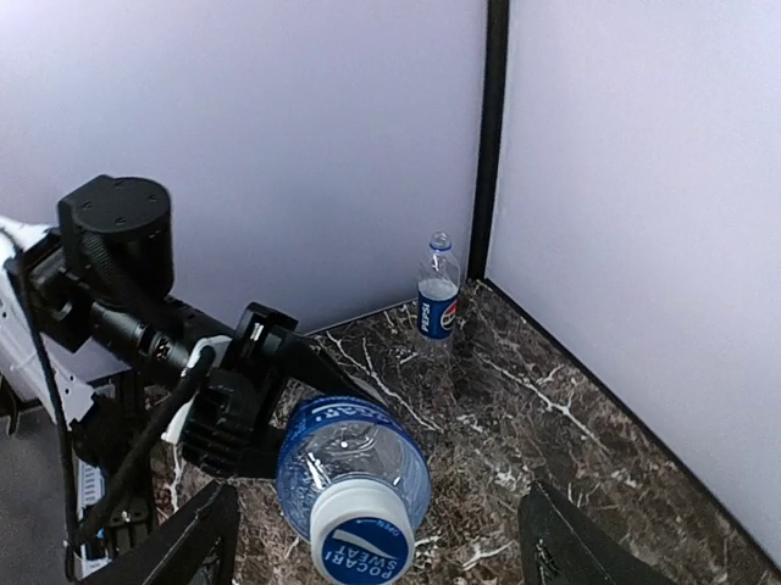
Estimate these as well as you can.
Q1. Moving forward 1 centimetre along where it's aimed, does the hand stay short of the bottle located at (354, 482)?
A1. Yes

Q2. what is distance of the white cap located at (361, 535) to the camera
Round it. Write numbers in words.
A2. Ten centimetres

